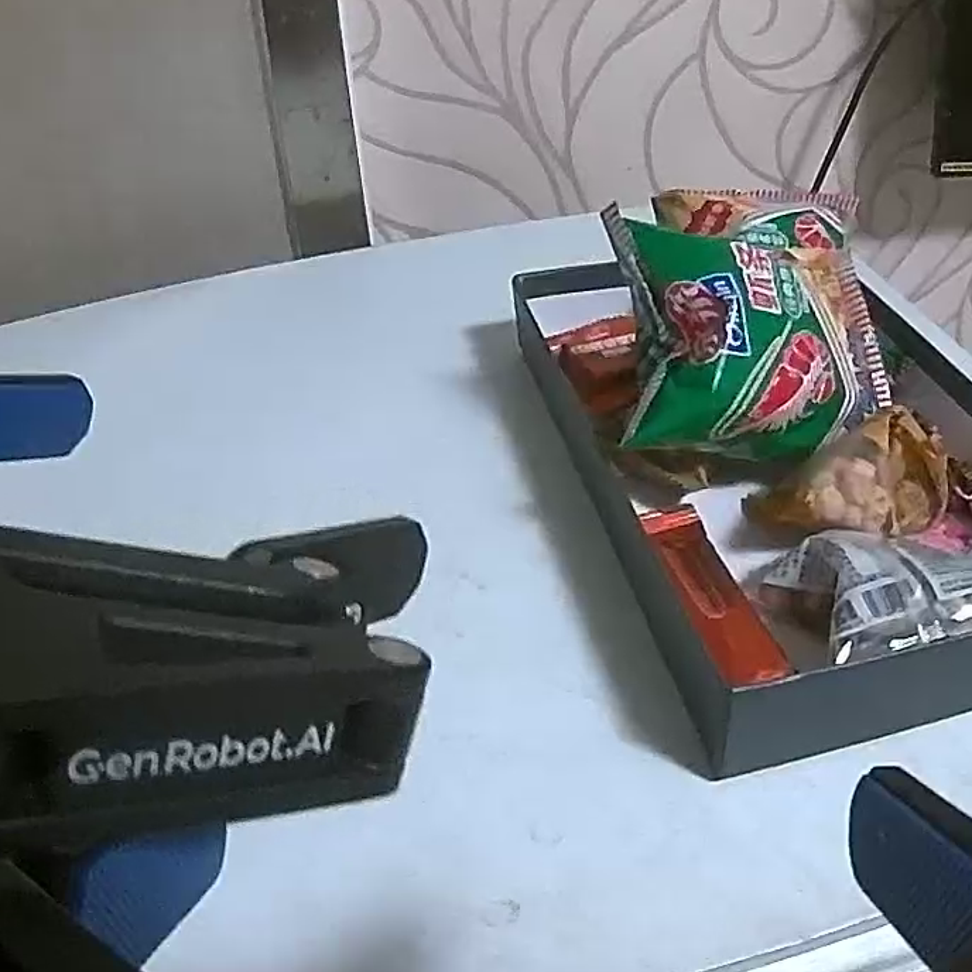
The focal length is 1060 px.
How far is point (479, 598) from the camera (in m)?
0.38
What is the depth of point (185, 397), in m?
0.52
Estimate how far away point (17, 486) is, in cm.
45.9
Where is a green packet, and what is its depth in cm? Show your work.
Location: (750, 370)
Edge pixels: (733, 240), (753, 460)
Span in the image = √((753 − 733)² + (460 − 240)²) = 221 px
Real span ≈ 8.5 cm
Distance = focal length × real span ÷ span in the image = 1060 × 8.5 ÷ 221 = 40.8 cm
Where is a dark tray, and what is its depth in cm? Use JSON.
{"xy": [750, 728], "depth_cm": 30.2}
